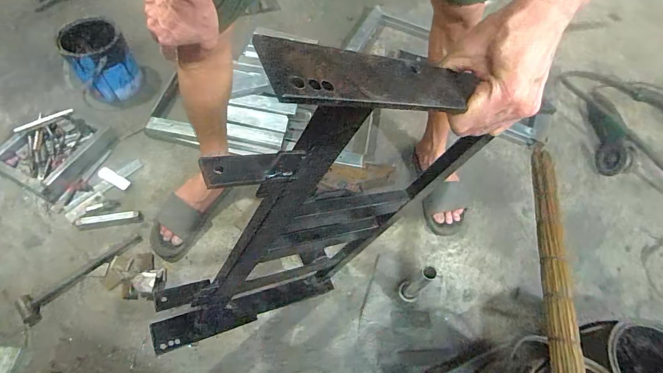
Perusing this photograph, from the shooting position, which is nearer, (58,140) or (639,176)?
(58,140)

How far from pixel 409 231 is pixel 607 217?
1.746ft

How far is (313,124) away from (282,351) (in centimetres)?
58.1

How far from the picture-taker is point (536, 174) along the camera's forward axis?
676mm

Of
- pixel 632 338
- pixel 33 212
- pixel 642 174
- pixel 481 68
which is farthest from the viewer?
pixel 642 174

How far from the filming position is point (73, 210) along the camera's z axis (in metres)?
0.822

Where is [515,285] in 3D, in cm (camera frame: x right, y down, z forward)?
(41.1, 22.3, 80.9)

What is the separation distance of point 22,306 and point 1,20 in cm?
107.4

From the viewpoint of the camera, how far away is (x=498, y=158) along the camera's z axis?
40.84 inches

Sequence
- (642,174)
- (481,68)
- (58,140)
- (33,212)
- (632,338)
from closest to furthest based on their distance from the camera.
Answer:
(481,68) < (632,338) < (33,212) < (58,140) < (642,174)

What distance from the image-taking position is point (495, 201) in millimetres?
957

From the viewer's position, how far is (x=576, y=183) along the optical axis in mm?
989

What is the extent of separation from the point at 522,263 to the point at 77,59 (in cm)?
120.1

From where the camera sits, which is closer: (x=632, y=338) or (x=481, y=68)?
(x=481, y=68)

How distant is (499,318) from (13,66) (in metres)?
1.559

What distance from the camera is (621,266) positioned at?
2.842ft

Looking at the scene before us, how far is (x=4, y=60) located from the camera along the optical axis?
42.33 inches

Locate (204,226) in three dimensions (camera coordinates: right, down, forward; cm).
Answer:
(-30.6, 9.6, 82.8)

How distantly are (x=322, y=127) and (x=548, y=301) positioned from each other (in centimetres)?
47.9

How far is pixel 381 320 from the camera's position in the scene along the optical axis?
759mm

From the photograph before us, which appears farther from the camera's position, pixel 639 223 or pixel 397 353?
pixel 639 223

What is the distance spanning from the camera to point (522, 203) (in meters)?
0.950

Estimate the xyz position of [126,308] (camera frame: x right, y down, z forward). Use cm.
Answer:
(-43.8, 25.8, 73.1)
